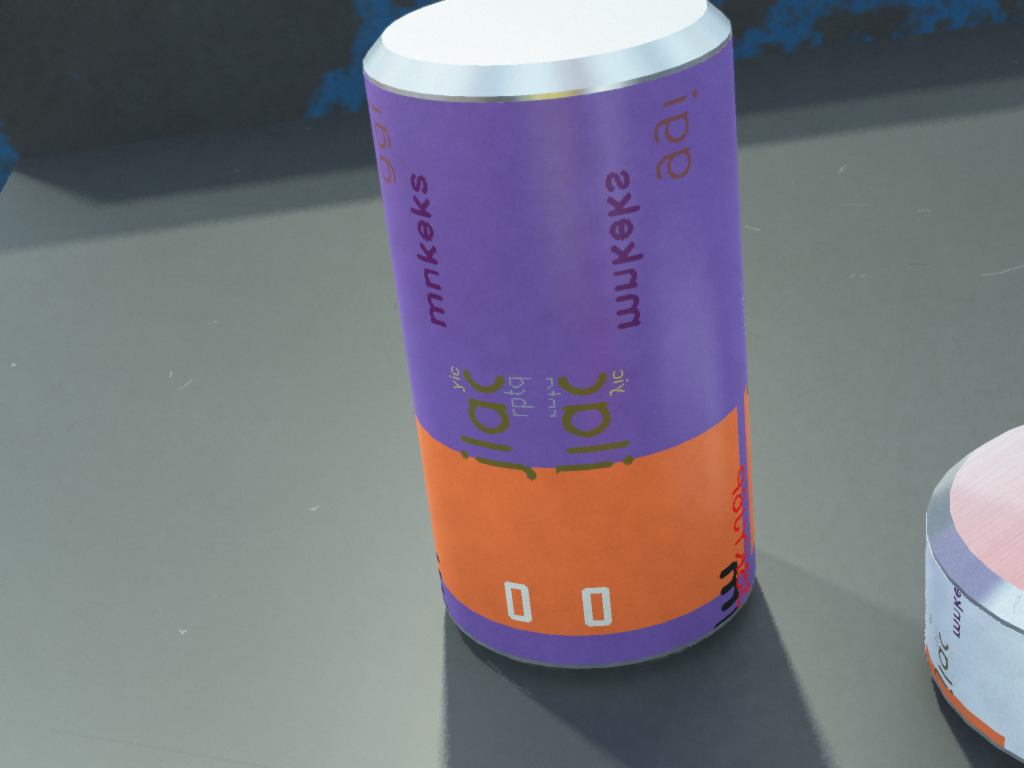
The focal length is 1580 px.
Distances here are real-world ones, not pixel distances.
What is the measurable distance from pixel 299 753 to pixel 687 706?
7.4 centimetres

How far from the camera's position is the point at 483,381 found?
28.2 centimetres

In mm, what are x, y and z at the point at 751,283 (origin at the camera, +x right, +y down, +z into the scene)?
(71, -30, 470)

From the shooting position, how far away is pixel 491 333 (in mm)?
277

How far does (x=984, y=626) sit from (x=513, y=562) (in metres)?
0.09

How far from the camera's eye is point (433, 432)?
0.30 m

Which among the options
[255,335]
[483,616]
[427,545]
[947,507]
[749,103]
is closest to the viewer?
[947,507]

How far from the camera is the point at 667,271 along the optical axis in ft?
0.90

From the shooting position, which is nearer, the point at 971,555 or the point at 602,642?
the point at 971,555

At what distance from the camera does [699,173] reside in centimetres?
27.1

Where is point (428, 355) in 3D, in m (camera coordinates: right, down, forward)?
(-0.015, -0.005, 0.290)

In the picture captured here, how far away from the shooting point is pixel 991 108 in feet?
1.93

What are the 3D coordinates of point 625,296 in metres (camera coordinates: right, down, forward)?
(0.019, -0.015, 0.271)

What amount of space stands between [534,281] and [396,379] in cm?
17.3

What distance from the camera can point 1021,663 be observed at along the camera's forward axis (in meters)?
0.26

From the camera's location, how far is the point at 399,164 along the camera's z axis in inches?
10.80

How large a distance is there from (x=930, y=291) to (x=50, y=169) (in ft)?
1.21

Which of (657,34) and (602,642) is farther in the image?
(602,642)

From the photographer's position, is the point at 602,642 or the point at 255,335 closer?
the point at 602,642

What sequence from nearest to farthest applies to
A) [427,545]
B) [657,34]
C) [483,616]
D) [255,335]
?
[657,34], [483,616], [427,545], [255,335]

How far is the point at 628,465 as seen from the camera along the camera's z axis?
0.937 feet

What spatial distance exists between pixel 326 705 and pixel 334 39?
40.8 centimetres
